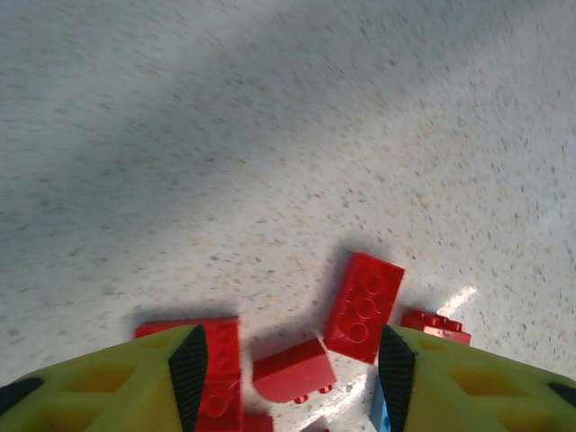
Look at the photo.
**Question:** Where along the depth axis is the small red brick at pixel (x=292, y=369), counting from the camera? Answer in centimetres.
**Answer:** 20.4 cm

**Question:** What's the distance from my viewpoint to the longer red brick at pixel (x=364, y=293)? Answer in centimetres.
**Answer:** 22.0 cm

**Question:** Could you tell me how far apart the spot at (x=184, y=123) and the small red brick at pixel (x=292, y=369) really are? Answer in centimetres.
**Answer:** 17.4 cm

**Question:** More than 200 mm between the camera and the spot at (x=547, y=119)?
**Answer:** yep

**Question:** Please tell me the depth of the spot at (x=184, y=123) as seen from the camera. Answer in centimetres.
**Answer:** 24.1 cm

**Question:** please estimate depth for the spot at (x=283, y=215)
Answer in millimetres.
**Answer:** 242 mm

